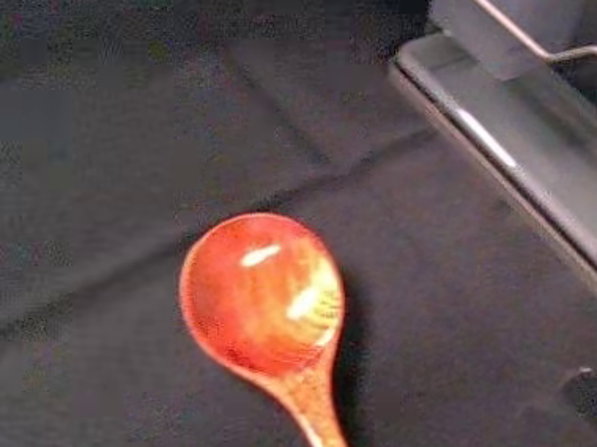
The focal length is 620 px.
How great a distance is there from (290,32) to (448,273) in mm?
181

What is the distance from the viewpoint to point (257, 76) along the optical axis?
347 millimetres

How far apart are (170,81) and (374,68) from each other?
0.110 meters

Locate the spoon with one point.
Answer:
(263, 299)

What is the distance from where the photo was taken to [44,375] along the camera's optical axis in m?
0.245

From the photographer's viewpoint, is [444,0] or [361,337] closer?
[361,337]

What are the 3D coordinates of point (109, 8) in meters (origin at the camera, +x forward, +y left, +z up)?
(0.378, 0.107, 0.122)

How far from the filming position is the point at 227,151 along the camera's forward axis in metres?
0.313

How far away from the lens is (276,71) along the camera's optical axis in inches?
13.76

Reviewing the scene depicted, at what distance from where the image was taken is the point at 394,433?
22.7 centimetres

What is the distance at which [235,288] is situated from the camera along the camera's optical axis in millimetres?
254

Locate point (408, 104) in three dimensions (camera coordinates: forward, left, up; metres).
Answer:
(0.334, -0.060, 0.064)

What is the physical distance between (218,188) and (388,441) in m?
0.141

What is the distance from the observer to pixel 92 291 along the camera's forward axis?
0.874 ft

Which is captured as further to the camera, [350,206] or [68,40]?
[68,40]

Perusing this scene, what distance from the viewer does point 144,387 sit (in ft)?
0.790

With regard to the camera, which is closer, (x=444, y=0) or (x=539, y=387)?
(x=539, y=387)

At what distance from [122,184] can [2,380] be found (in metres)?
0.100
